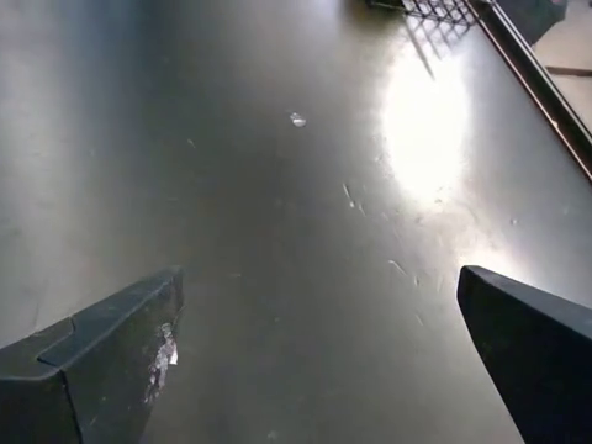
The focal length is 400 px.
Judging by depth only, is point (413,220) nearer to the viewer than point (458,156)?
[A] Yes [B] No
A
Find the depth of point (511,242).
[A] 0.35 m [B] 0.57 m
A
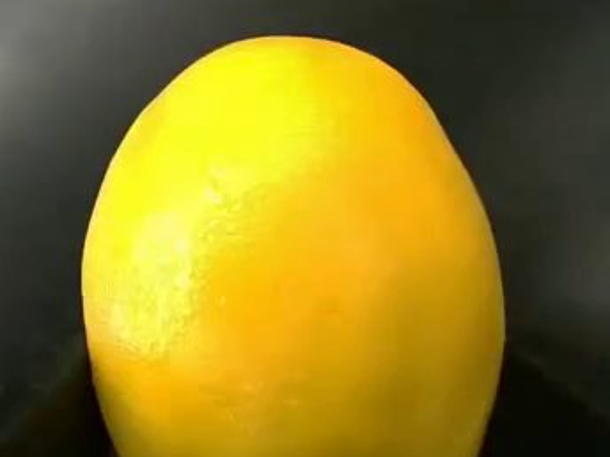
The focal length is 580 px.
Judging by depth only, is point (440,38) nearer to the viewer than point (385,119)?
[A] No [B] Yes
A
Find the depth of point (204,275).
[A] 0.04 m [B] 0.07 m [C] 0.05 m [D] 0.10 m
B
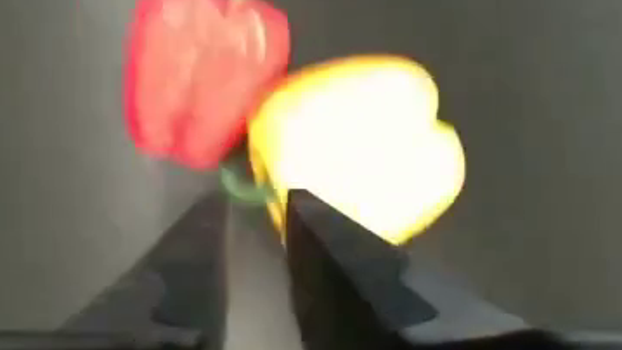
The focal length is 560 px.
Find the depth of point (550,84).
[A] 1.73 m [B] 0.95 m [C] 0.52 m [D] 0.28 m
D
